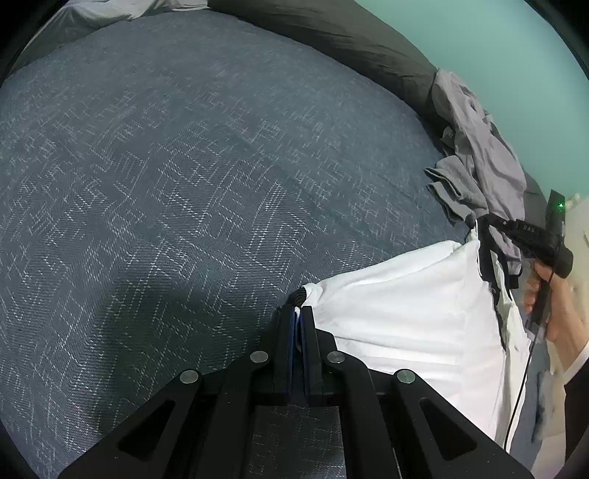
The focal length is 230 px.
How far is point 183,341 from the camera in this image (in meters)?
0.085

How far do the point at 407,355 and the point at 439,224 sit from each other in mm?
183

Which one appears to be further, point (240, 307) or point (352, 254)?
point (352, 254)

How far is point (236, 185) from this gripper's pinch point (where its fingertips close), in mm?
83

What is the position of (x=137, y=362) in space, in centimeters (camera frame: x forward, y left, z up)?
(7.0, 6.6, -4.7)

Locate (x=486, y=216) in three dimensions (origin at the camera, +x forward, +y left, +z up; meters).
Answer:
(0.279, -0.327, 0.059)

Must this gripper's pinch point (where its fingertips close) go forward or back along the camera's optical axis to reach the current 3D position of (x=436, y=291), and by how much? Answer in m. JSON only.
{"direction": "forward", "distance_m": 0.032}

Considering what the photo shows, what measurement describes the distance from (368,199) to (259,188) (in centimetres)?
10.1

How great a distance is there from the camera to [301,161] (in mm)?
172

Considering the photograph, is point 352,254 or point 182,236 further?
point 352,254

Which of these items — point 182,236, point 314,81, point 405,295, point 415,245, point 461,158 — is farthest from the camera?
point 461,158

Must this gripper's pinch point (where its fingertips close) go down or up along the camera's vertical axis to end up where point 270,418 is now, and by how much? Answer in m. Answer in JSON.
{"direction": "down", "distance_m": 0.043}

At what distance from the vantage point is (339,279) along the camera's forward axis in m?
0.131

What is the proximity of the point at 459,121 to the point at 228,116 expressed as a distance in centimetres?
49.1

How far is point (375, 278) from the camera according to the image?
14.0 cm

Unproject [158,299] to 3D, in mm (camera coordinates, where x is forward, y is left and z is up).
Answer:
(87, 61, -22)

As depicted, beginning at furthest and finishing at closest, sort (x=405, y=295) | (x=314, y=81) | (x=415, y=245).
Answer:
(x=314, y=81) → (x=415, y=245) → (x=405, y=295)

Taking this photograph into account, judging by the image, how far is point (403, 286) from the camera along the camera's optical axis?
0.485 feet

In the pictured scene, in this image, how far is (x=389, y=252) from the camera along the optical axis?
0.559 feet

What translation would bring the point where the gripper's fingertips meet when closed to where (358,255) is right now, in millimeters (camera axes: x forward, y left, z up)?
(23, -45, 31)

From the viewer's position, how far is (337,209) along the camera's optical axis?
165mm

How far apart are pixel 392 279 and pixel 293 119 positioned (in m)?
0.173

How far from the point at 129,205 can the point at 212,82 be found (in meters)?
0.171

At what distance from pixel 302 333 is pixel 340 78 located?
17.61 inches

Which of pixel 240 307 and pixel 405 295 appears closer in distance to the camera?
pixel 240 307

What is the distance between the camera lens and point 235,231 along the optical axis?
120 mm

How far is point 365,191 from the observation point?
19.3cm
